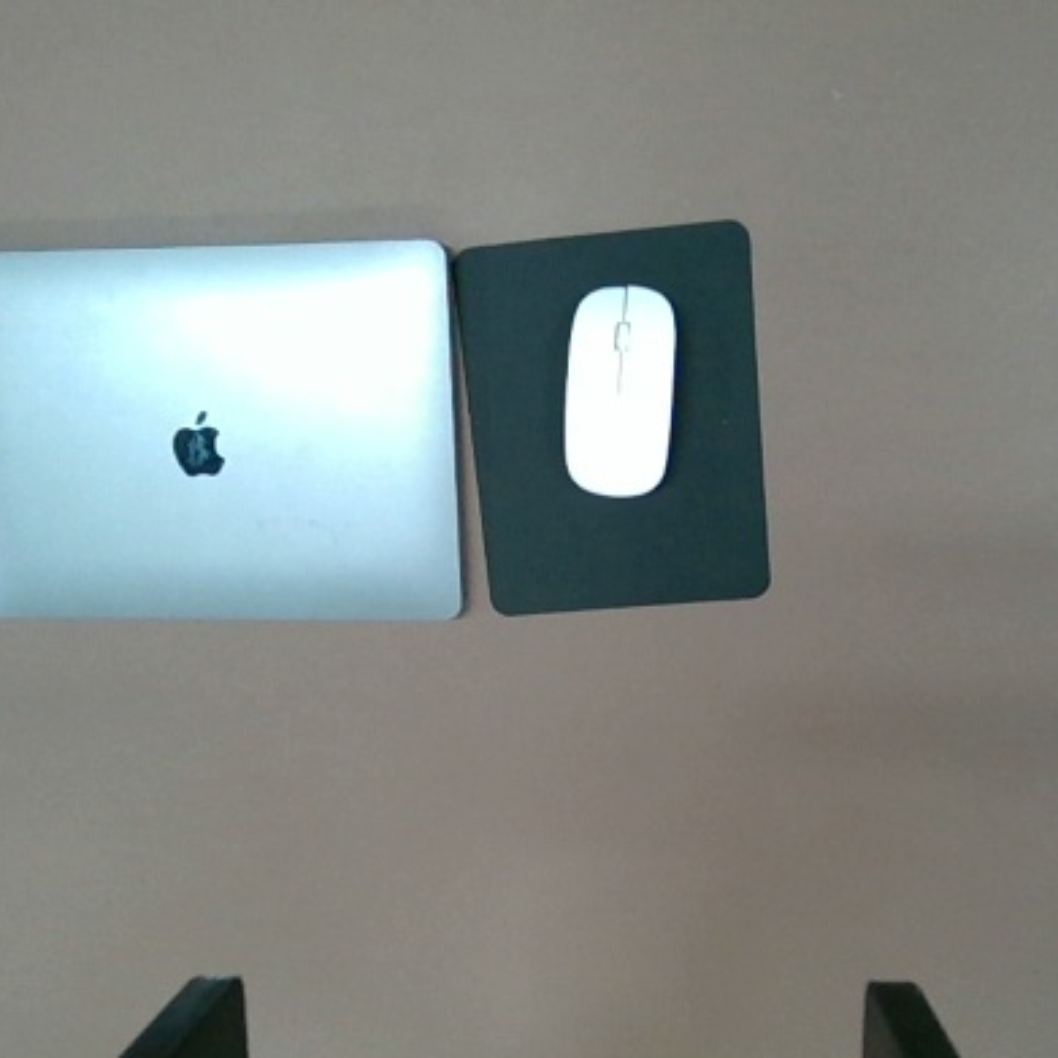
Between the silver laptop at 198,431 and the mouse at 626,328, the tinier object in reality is the mouse.
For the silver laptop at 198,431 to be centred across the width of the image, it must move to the right.
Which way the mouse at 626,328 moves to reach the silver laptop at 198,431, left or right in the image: left.
